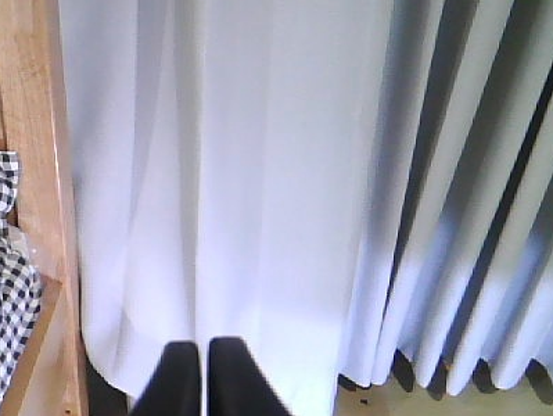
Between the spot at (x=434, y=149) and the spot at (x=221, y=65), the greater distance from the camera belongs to the spot at (x=434, y=149).
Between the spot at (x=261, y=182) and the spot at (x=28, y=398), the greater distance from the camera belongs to the spot at (x=261, y=182).
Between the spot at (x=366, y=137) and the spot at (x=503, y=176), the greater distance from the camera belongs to the spot at (x=503, y=176).
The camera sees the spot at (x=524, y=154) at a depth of 1.052 m.
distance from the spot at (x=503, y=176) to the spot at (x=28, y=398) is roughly 0.735 m
